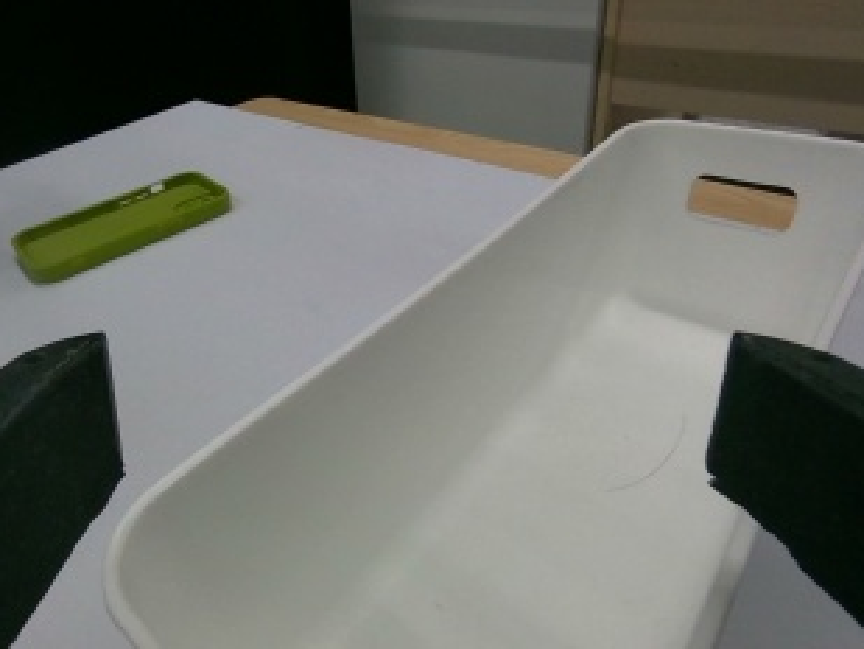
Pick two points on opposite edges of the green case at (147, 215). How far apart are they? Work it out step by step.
Physical size ≈ 15.4 cm
Endpoints: (21, 262), (226, 187)
Size in the image = √((226 − 21)² + (262 − 187)²) = 218 px
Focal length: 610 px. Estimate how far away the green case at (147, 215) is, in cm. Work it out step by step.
Distance = focal length × physical size ÷ size in the image = 610 × 15.4 ÷ 218 = 43.1 cm
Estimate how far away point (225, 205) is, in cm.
45.9
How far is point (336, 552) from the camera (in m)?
0.183
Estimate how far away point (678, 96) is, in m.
1.357
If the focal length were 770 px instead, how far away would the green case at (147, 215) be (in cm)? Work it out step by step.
Distance = focal length × physical size ÷ size in the image = 770 × 15.4 ÷ 218 = 54.4 cm
